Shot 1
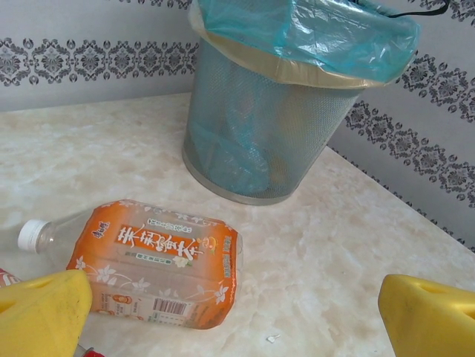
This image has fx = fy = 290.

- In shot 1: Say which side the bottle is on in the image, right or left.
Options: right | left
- left
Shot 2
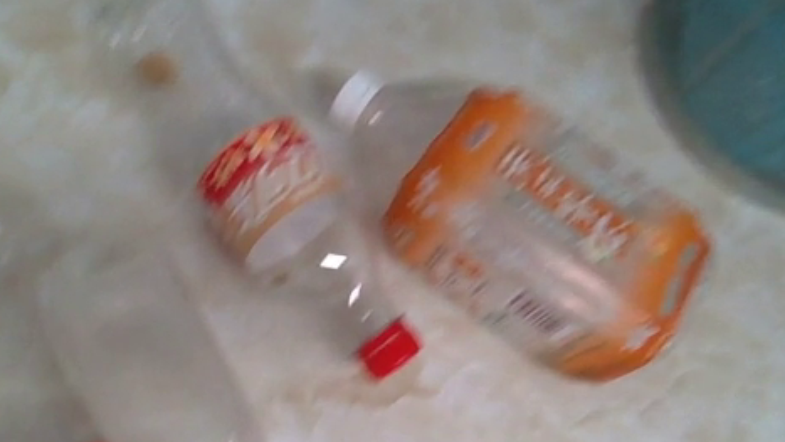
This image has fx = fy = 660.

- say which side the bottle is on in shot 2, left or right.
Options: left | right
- right
